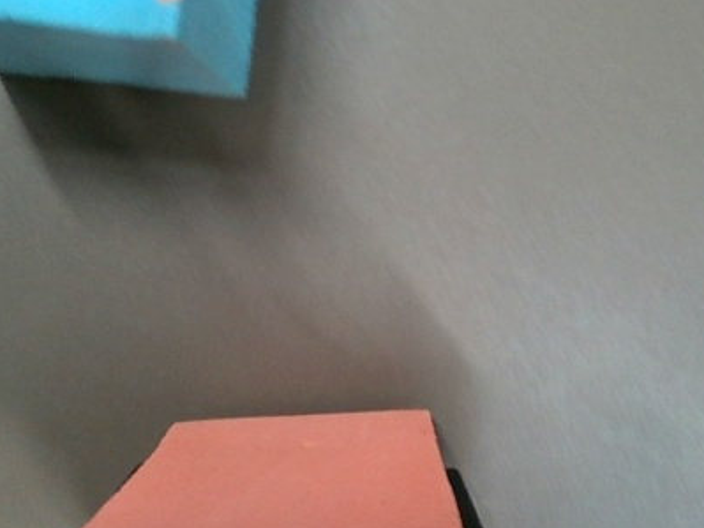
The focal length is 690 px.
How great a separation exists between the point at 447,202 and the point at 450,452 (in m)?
0.06

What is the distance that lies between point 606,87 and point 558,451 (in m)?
0.09

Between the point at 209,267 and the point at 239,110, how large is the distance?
3.8 cm

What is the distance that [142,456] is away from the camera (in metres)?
0.17

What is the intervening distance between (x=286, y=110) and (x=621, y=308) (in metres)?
0.09

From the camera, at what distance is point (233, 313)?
0.17 m

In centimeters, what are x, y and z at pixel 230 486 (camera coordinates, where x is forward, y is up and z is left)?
(11.8, -3.8, 2.1)

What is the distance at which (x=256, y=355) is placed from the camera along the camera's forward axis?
0.544ft

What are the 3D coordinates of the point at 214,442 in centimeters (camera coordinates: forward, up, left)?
(13.7, -3.6, 2.8)

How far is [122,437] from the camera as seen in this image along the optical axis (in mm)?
169

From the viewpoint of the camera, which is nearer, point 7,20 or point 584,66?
point 7,20

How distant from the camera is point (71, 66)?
0.462 ft

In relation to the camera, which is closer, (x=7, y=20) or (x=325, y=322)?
(x=7, y=20)

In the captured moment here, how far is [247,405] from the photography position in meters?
0.17

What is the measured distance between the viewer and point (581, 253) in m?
0.16

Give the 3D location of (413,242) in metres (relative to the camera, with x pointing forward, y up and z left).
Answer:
(0.163, 0.005, -0.015)

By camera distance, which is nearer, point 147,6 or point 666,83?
point 147,6

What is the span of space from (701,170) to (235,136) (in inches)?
4.29

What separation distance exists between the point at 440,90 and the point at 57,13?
0.283 feet

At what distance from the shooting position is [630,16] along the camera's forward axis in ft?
0.51

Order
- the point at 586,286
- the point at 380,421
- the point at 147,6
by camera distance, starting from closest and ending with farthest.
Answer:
the point at 147,6 → the point at 380,421 → the point at 586,286

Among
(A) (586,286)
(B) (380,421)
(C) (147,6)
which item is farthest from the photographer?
(A) (586,286)

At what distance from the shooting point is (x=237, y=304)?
16.5 cm
